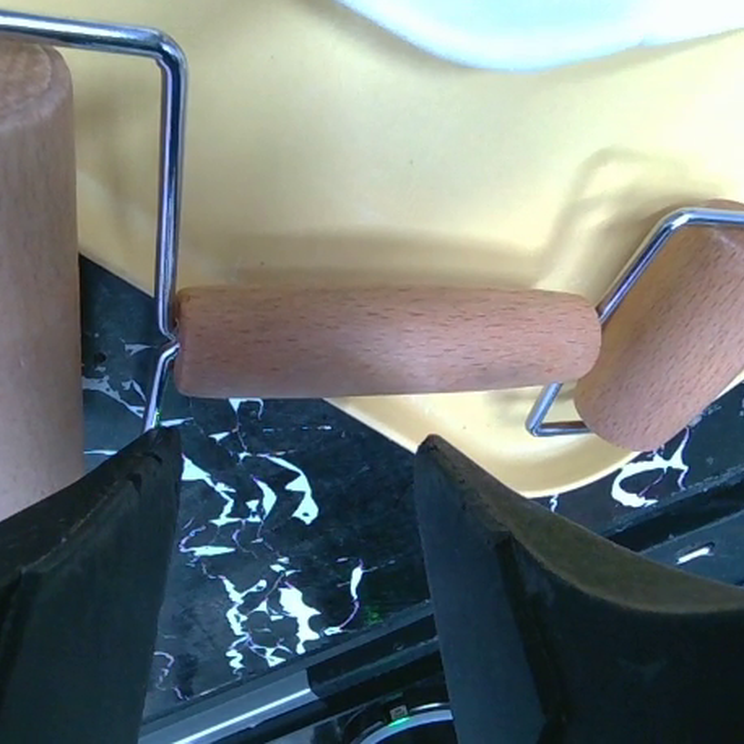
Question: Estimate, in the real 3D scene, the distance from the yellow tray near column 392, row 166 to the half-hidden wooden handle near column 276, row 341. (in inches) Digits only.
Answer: 1.8

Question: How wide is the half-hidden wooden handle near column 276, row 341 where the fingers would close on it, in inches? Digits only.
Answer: 0.9

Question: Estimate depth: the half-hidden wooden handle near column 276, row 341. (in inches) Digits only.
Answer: 5.2

